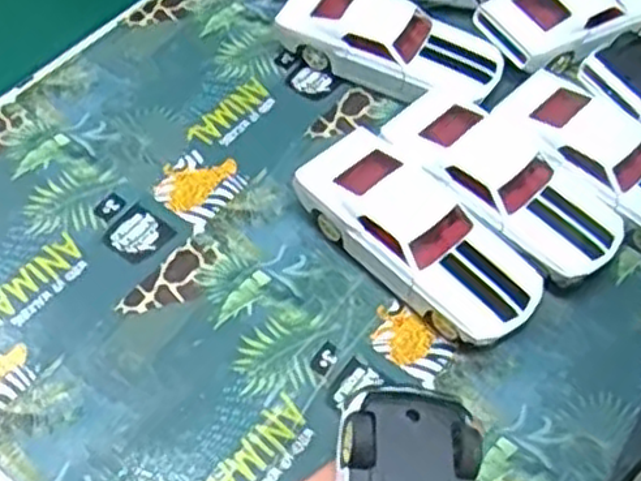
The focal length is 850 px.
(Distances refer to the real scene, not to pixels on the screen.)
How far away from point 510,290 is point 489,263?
16mm

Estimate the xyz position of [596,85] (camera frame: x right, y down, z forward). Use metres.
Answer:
(0.149, -0.084, 0.457)

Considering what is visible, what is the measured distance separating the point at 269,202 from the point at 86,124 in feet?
0.37

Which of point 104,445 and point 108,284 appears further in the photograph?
point 108,284

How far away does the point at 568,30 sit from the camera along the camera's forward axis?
1.586 feet

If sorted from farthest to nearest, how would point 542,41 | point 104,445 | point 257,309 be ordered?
1. point 542,41
2. point 257,309
3. point 104,445

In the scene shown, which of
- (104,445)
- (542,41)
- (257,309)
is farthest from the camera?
(542,41)

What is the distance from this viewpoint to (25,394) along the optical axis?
37.8cm

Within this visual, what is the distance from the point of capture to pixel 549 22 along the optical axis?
0.49 metres

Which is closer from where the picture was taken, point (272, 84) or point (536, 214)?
point (536, 214)

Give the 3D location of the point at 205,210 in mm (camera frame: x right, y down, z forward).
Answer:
(-60, -15, 439)

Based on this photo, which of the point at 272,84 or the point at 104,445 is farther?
the point at 272,84

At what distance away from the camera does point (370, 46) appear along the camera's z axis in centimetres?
47.6

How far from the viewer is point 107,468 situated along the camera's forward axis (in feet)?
1.18

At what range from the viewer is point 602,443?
1.223ft

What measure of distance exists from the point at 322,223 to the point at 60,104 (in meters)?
0.17

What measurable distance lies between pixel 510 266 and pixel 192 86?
0.689 feet

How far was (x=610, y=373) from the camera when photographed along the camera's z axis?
0.39 m

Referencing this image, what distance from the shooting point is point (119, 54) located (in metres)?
0.50

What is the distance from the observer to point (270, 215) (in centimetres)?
43.9

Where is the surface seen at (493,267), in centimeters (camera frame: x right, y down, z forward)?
(8.2, 1.3, 40.1)

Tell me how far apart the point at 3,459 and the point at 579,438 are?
0.817 feet

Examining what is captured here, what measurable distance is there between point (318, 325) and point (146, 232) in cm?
10.1
